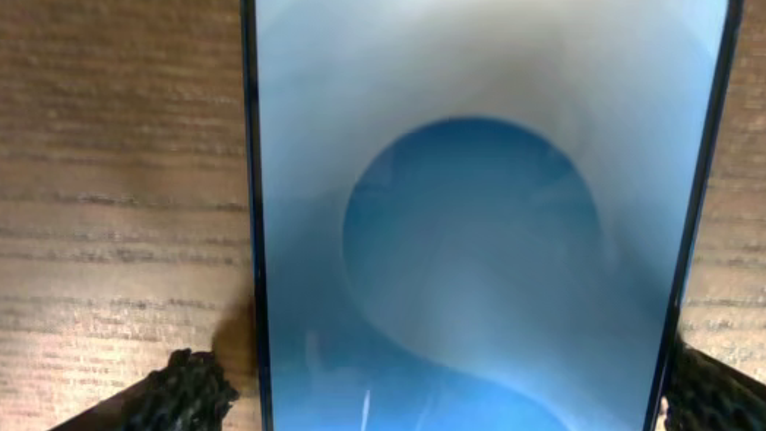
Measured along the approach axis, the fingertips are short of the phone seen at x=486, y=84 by 1.1 centimetres.
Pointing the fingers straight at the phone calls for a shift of 0.7 centimetres to the right and 5.6 centimetres up.
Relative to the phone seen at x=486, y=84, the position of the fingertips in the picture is lower.
